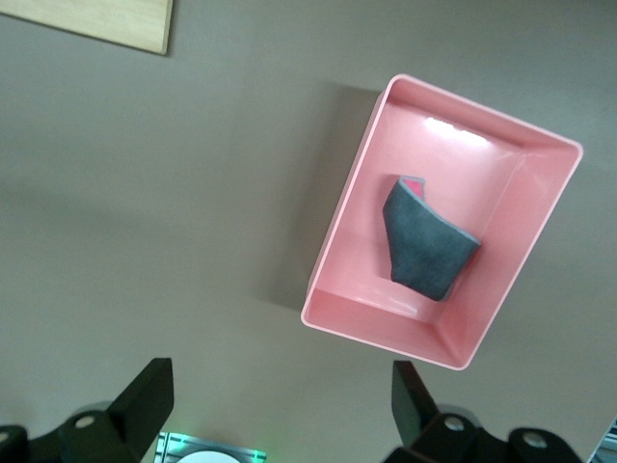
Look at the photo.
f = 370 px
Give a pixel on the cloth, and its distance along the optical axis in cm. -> (424, 239), 54 cm
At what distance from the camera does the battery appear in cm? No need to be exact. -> battery not found
